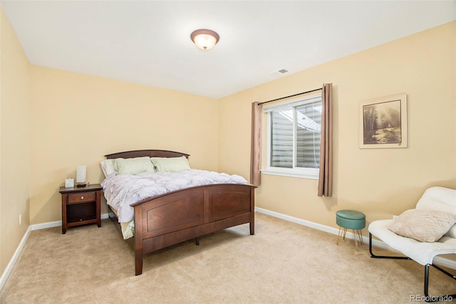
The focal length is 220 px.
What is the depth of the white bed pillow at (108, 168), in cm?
366.0
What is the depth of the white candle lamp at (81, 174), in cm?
344.5
